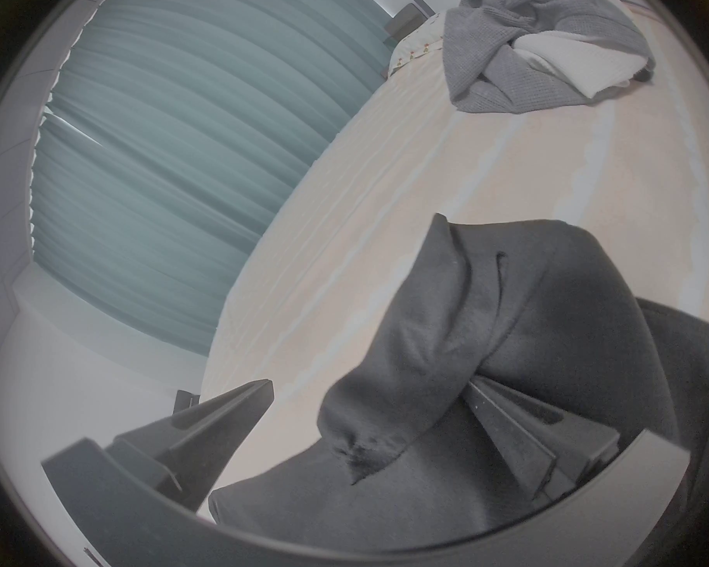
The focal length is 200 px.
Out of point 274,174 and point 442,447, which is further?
point 274,174

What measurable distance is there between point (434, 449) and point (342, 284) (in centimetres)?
15.5

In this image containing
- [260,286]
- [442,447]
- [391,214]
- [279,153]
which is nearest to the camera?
[442,447]

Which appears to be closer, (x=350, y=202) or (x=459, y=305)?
(x=459, y=305)

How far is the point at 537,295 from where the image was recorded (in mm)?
64

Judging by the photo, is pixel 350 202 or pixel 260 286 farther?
pixel 260 286

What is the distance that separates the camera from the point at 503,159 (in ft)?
0.362

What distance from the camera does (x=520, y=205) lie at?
0.092m

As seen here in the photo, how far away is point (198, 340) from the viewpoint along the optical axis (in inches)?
68.45

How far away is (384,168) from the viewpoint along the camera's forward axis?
9.68 inches

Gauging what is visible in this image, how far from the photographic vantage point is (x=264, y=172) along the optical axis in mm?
1073

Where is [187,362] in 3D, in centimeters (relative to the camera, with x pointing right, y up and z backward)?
(-180.3, -85.8, -170.3)

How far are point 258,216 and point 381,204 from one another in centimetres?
127.1

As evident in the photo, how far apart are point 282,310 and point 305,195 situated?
43.0cm

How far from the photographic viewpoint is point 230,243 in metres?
1.286

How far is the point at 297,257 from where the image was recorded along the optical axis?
1.136 feet

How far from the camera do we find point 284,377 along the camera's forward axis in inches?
8.17

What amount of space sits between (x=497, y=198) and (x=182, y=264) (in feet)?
6.003

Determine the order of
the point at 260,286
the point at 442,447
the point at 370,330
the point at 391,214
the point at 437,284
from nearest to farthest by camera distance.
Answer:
the point at 442,447, the point at 437,284, the point at 370,330, the point at 391,214, the point at 260,286

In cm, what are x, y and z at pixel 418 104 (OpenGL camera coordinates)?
(11.1, 31.6, -27.0)

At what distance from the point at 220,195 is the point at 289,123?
0.615m

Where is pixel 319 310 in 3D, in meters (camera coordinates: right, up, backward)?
(-0.037, -0.029, -0.211)

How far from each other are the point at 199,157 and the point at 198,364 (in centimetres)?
203.1
